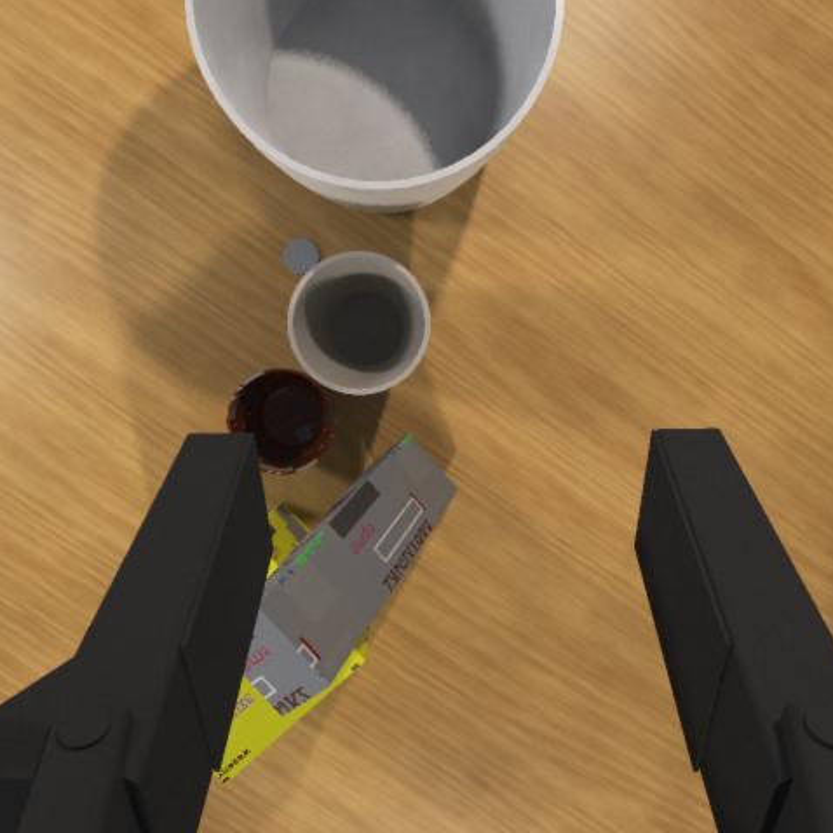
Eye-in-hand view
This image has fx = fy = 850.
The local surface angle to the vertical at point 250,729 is 90 deg.
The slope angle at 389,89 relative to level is 0 deg.
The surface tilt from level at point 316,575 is 62 deg.
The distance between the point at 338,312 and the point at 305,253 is 4.4 centimetres.
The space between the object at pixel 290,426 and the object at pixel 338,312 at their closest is 0.9 centimetres.
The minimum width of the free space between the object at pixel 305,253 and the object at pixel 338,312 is 2.4 centimetres.
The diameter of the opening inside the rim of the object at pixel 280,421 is 6.0 centimetres.
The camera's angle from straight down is 4 deg.
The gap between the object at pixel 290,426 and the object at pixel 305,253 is 6.8 centimetres.
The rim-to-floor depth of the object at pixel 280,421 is 5.2 centimetres.
